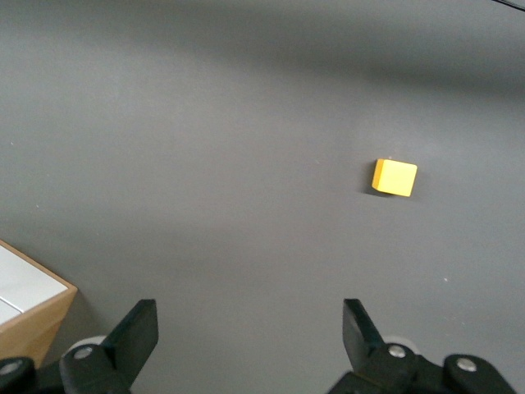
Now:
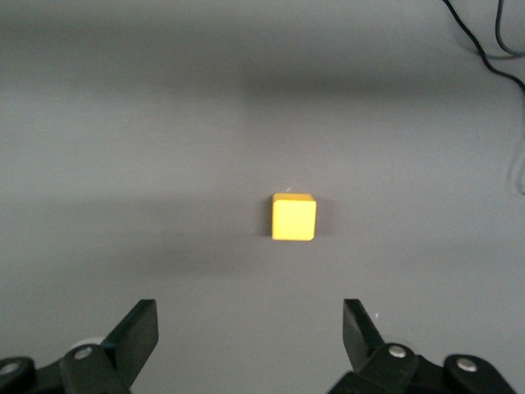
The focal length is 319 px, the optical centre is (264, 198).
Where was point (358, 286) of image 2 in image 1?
[435, 249]
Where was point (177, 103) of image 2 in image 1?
[315, 77]
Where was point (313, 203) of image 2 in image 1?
[415, 166]
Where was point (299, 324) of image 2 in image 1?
[377, 273]
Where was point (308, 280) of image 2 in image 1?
[393, 236]
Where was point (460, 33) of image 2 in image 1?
out of view
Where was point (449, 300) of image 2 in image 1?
[514, 276]
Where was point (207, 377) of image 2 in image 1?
[291, 306]
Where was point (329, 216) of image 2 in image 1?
[420, 184]
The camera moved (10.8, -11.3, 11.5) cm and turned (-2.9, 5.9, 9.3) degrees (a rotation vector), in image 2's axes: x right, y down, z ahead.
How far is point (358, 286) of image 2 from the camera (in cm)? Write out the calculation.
Same point in image 1: (435, 249)
Lens distortion: small
Corrected for the turn = (435, 249) rotated by (2.9, -5.9, -9.3) degrees = (399, 206)
Shift in y = 206 - 286 = -80 px
Pixels from centre = 206 - 198 = 8 px
Depth = (focal length · move down - pixels from centre · move ahead) / shift = (319 · (-11.3) - 8 · 11.5) / (-80) = (-3604.7 - 92) / (-80) = -3696.7 / (-80) = 46.2 cm
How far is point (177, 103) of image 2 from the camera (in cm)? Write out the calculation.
Same point in image 1: (315, 77)
Lens distortion: small
Corrected for the turn = (315, 77) rotated by (2.9, -5.9, -9.3) degrees = (261, 55)
Shift in x = 261 - 177 = 84 px
Pixels from centre = 261 - 264 = -3 px
Depth = (focal length · move right - pixels from centre · move ahead) / shift = (319 · 10.8 - (-3) · 11.5) / 84 = (3445.2 - (-34.5)) / 84 = 3479.7 / 84 = 41.4 cm
